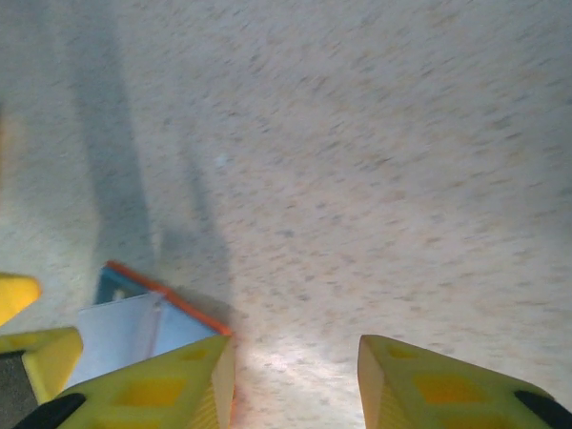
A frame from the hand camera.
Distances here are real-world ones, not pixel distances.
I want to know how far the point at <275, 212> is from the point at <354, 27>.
11.6 cm
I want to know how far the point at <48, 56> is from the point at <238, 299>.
33.3 cm
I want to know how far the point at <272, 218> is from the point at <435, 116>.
10.8 cm
